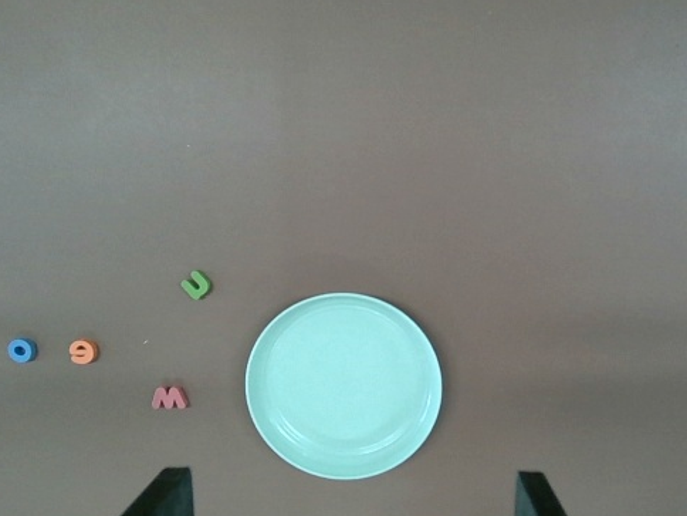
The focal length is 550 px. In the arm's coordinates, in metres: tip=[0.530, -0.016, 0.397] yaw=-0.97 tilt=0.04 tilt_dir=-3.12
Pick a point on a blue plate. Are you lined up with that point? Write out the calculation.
Blue plate: pixel (342, 367)
Where the gripper would land: (389, 283)
Gap right in the picture ≈ -0.049 m
Gap up in the picture ≈ -0.087 m
Picture right, in the arm's axes = (cos(yaw), sin(yaw)) = (cos(-0.97), sin(-0.97)) = (0.565, -0.825)
Picture up, in the arm's axes = (-sin(yaw), cos(yaw)) = (0.825, 0.565)
Move = gap right * picture right + gap up * picture up = -0.049 * (0.565, -0.825) + (-0.087) * (0.825, 0.565) = (-0.099, -0.009) m
Goal = tip + move = (0.530, -0.016) + (-0.099, -0.009) = (0.431, -0.025) m
Distance to move = sqrt((-0.099)^2 + (-0.009)^2) = 0.099 m
Lined up (within 0.02 m)? 0.099 >= 0.02, so no
